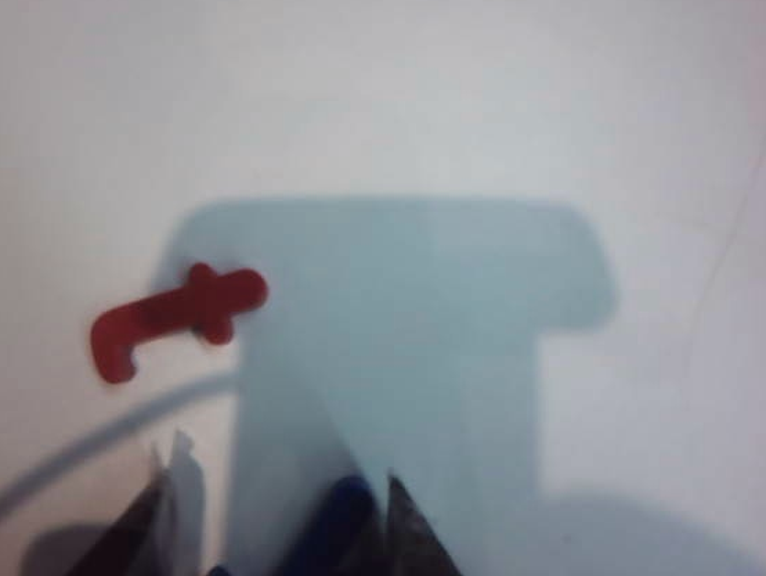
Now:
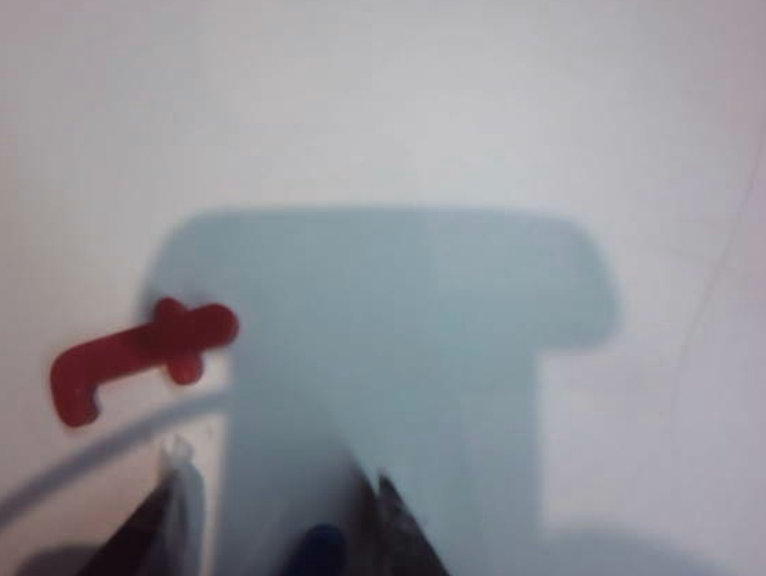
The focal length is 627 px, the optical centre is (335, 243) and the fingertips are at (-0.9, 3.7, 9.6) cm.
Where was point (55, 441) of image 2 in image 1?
[95, 398]
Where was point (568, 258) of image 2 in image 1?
[568, 245]
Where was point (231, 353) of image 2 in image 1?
[251, 328]
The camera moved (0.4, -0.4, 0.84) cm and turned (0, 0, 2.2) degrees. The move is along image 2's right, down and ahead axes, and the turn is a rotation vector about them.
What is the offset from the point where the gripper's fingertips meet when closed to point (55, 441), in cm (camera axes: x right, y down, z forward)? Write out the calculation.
In image 1: (95, 398)
Lens distortion: small
Without the rotation = (95, 398) rotated by (0, 0, -2.2) degrees = (101, 407)
Parallax in x = 101 − 55 = 46 px
Pixels from centre = 101 − 335 = -234 px
Depth = (focal length × move right − pixels from centre × move ahead) / parallax = (627 × 0.4 − (-234) × 0.84) / 46 = (250.8 − (-196.56)) / 46 = 447.36 / 46 = 9.7 cm
Right of the camera = (x − centre x) × depth / focal length = (55 − 335) × 9.7 / 627 = -4.3 cm
Down from the camera = (y − centre y) × depth / focal length = (441 − 243) × 9.7 / 627 = 3.1 cm
Offset = (right, down, depth) − fingertips = (-4.3, 3.1, 9.7) − (-0.9, 3.7, 9.6) = (-3.4, -0.6, 0.1) cm
Would the fingertips close on that exact spot? maybe
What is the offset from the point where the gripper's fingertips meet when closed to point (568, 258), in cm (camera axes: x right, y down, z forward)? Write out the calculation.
In image 1: (568, 245)
Lens distortion: small
Without the rotation = (568, 245) rotated by (0, 0, -2.2) degrees = (568, 236)
Parallax in y = 236 − 258 = -22 px
Pixels from centre = 236 − 243 = -7 px
Depth = (focal length × move down − pixels from centre × move ahead) / parallax = (627 × (-0.4) − (-7) × 0.84) / (-22) = (-250.8 − (-5.88)) / (-22) = -244.92 / (-22) = 11.1 cm
Right of the camera = (x − centre x) × depth / focal length = (568 − 335) × 11.1 / 627 = 4.1 cm
Down from the camera = (y − centre y) × depth / focal length = (258 − 243) × 11.1 / 627 = 0.3 cm
Offset = (right, down, depth) − fingertips = (4.1, 0.3, 11.1) − (-0.9, 3.7, 9.6) = (5.0, -3.4, 1.5) cm
Would the fingertips close on that exact spot? no
